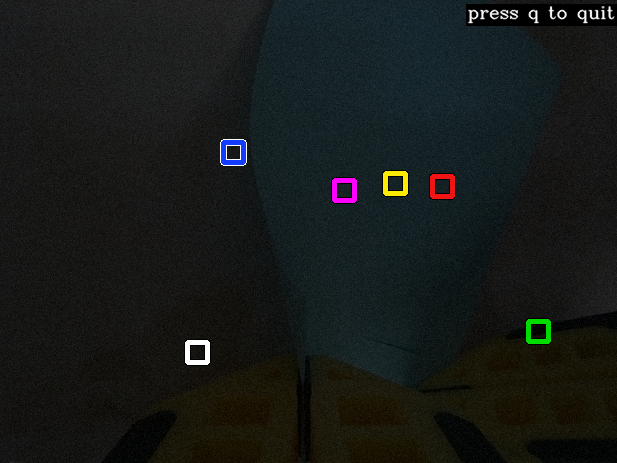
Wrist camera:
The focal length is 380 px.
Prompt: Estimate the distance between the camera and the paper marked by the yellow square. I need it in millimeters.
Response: About 114 mm from the camera.

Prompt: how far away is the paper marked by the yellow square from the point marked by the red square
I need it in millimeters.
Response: Approximately 19 mm.

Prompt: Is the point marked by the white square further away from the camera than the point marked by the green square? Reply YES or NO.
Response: NO

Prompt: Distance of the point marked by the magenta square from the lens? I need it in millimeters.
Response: It's 107 mm away.

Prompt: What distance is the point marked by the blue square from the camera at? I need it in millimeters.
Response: 93 mm from the camera.

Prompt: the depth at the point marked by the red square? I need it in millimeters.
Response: Around 122 mm.

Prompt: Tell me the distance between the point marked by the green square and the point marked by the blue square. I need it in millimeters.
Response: About 110 mm.

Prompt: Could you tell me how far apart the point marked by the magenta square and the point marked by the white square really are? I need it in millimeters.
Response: Around 58 mm, point to point.

